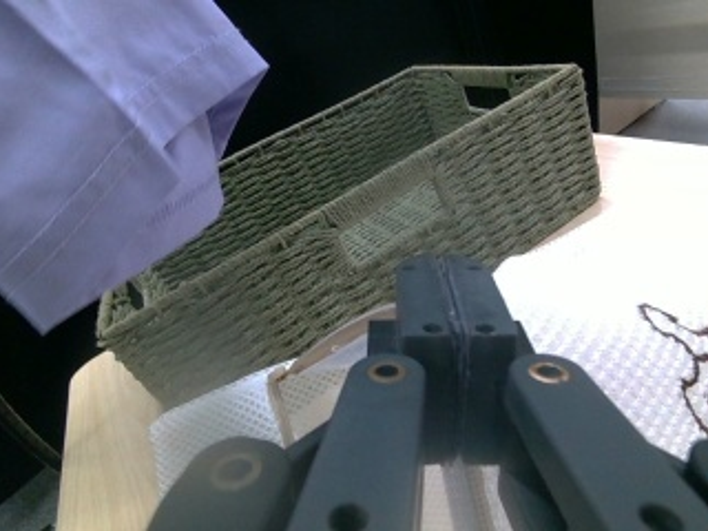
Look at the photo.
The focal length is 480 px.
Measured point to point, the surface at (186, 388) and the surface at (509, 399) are 281 mm apart.
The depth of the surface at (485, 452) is 82 mm.
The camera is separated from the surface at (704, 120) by 1391 mm.
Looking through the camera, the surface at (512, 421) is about 76 mm away.
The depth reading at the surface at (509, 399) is 70 mm.
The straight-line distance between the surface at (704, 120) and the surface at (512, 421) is 1756 mm.
